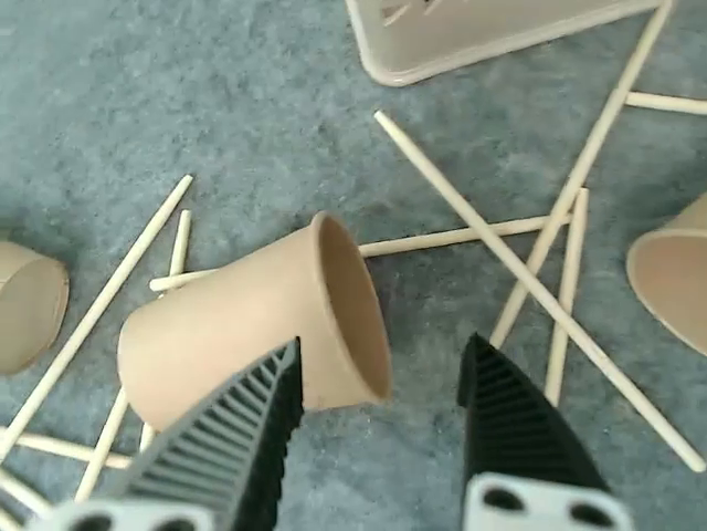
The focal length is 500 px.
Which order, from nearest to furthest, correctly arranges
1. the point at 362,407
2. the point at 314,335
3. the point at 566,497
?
the point at 566,497
the point at 314,335
the point at 362,407

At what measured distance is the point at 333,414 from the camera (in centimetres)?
20.7

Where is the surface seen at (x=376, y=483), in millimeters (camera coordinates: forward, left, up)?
(207, -13, -91)

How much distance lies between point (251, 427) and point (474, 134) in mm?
152

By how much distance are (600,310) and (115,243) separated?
0.658 ft

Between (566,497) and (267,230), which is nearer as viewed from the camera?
(566,497)

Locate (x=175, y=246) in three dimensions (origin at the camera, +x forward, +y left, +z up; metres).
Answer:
(0.214, 0.072, 0.007)

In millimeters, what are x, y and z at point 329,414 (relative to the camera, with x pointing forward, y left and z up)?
(207, 6, -62)

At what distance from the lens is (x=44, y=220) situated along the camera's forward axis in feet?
0.733

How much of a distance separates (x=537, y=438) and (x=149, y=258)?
0.174m

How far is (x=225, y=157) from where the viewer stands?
0.216 meters

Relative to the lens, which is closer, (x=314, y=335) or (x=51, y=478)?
(x=314, y=335)

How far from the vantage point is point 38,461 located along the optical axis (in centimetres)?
21.4

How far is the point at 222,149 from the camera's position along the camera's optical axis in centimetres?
21.6

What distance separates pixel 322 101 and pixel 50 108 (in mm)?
125

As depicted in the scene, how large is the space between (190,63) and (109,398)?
148 millimetres

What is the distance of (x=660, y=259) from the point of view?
0.183m

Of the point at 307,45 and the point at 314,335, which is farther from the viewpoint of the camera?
the point at 307,45

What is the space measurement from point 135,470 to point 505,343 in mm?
151

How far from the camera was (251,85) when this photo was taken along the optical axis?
0.216 meters

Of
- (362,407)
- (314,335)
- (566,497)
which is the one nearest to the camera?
(566,497)

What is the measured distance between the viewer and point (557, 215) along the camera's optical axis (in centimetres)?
19.0

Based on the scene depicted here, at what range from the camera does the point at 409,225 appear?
205 millimetres
